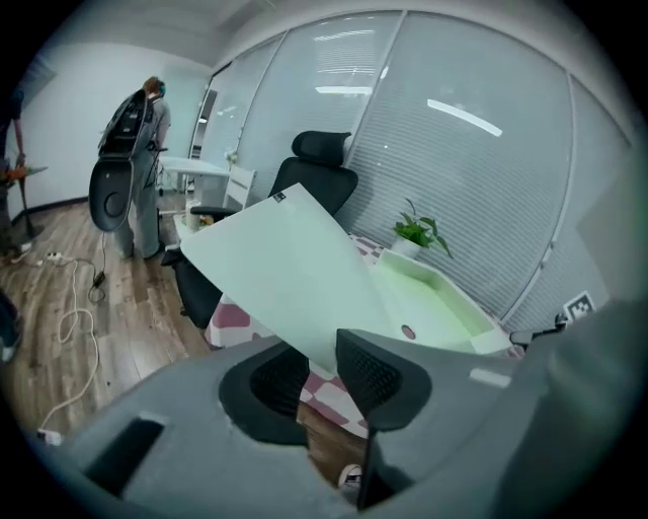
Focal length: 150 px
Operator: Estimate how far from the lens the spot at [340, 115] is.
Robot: 65.1 cm
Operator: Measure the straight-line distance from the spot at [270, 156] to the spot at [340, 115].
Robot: 55.6 cm
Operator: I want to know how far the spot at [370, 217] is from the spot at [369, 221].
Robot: 2.1 cm
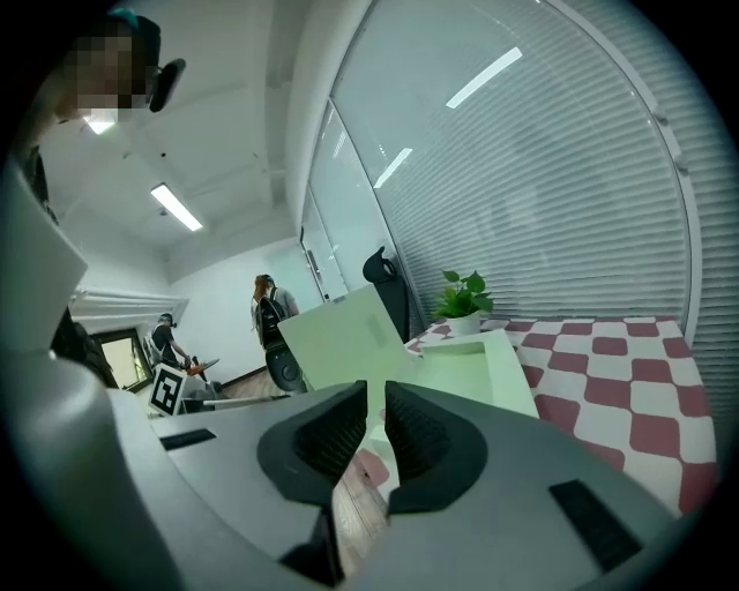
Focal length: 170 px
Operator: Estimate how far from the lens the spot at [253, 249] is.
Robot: 319.0 cm
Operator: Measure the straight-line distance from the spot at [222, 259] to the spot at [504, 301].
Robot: 435.2 cm
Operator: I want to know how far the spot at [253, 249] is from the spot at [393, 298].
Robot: 359.8 cm
